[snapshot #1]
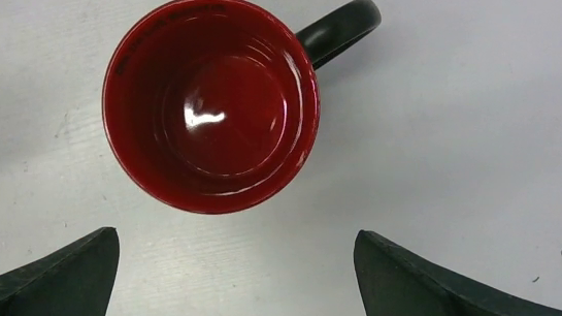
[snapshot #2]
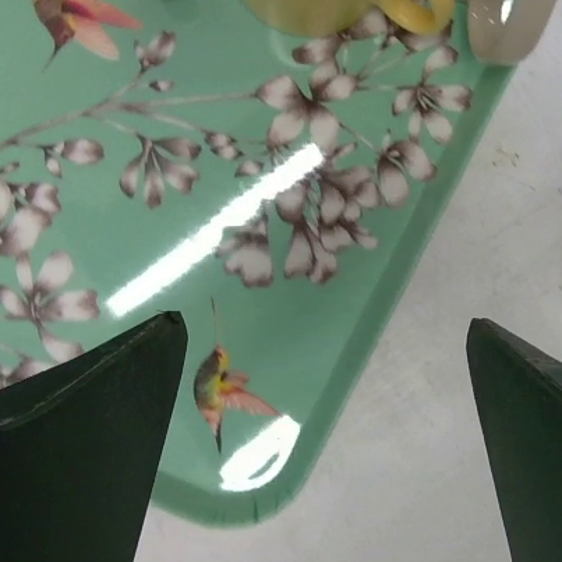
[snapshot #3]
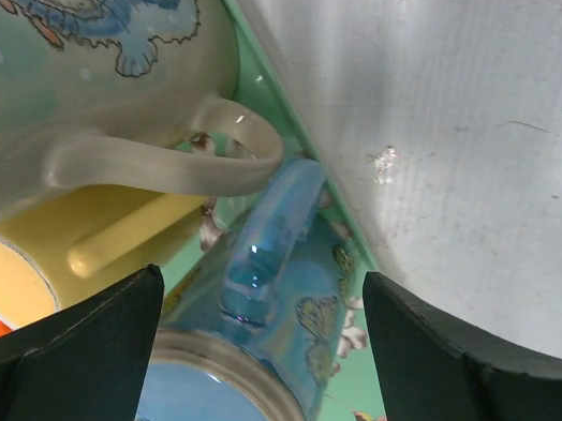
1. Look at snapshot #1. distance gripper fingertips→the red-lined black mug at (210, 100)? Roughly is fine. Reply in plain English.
From the end effector fingertips to the red-lined black mug at (210, 100) it is 16 centimeters.
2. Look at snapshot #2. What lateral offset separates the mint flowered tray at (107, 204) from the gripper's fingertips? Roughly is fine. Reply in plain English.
The sideways correction needed to align the end effector with the mint flowered tray at (107, 204) is 12 centimeters left.
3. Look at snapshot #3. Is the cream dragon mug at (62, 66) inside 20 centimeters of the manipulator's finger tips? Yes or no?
yes
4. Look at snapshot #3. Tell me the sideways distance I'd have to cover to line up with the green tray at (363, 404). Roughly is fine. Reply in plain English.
To be in line with the green tray at (363, 404), the fingertips should slide 7 centimeters right.
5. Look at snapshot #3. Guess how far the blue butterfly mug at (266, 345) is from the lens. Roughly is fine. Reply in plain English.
The depth of the blue butterfly mug at (266, 345) is 15 centimeters.
